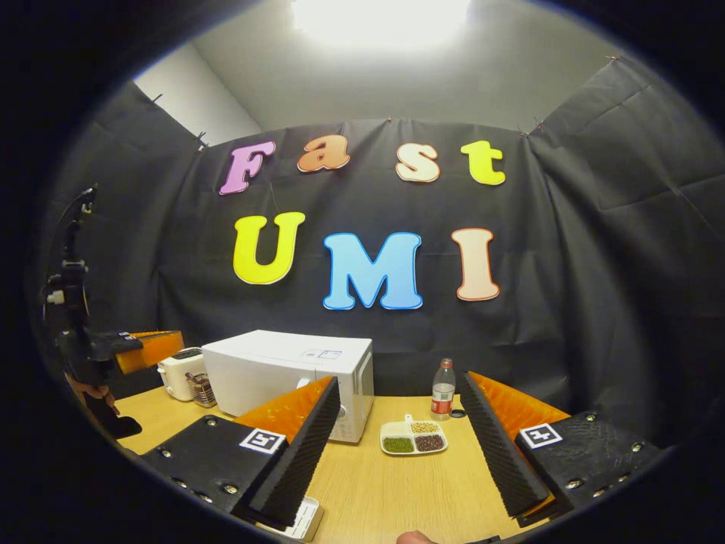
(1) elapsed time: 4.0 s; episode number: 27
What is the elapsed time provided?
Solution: 4.0 s
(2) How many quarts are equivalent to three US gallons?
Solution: Three US gallons are equivalent to twelve US quarts.
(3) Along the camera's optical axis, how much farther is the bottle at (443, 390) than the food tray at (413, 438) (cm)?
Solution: 10.6
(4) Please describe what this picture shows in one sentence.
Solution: The picture shows a wide-angle view past two gripper fingers toward a wooden table holding several household items, with large colourful letters hung on a dark backdrop behind it.
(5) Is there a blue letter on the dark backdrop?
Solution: Yes, there is a blue letter on the dark backdrop.
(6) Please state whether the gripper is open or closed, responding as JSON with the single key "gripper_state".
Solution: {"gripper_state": "open"}
